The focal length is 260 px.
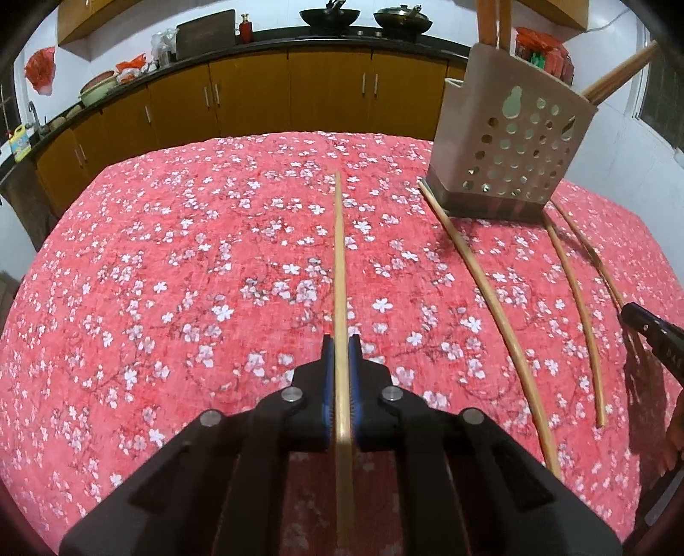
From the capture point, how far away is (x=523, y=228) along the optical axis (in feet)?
0.66

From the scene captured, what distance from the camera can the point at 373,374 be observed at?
94mm

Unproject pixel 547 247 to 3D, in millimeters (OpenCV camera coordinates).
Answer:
(193, -29, 188)

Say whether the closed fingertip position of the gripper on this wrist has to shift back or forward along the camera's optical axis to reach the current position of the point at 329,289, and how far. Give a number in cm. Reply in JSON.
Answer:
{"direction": "forward", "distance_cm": 2.1}

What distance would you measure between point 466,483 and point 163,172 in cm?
35.9

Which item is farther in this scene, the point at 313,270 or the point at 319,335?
the point at 313,270

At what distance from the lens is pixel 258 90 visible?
3.117ft

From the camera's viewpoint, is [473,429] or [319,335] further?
[319,335]

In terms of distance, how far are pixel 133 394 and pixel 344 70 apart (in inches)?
51.14

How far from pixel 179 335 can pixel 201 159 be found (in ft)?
0.73

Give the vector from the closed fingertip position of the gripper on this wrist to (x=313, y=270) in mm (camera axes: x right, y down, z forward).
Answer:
(-17, -40, 30)

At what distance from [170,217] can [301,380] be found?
19.1 cm

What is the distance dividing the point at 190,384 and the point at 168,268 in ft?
0.29

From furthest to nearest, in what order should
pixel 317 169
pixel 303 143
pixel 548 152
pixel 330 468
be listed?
pixel 303 143 → pixel 317 169 → pixel 548 152 → pixel 330 468

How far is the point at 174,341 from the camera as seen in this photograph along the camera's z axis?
0.409ft

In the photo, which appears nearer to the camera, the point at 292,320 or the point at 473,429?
the point at 473,429

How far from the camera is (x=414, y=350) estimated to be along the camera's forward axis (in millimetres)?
130

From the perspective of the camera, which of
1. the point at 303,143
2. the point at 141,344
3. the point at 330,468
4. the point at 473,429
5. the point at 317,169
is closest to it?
the point at 473,429

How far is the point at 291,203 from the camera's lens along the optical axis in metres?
0.20

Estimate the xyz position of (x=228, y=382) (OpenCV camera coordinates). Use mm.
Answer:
(-56, 51, 114)

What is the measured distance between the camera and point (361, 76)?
940 mm

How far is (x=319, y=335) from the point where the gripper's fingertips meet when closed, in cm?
1.3

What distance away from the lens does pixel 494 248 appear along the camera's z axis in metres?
0.18

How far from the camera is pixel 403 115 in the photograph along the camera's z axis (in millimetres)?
1107

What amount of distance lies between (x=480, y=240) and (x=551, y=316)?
0.08m

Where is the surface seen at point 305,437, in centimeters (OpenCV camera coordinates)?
(-1.0, 4.6, 6.6)

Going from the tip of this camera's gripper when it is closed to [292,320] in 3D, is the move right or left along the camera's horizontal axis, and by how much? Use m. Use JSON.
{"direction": "left", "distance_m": 0.026}
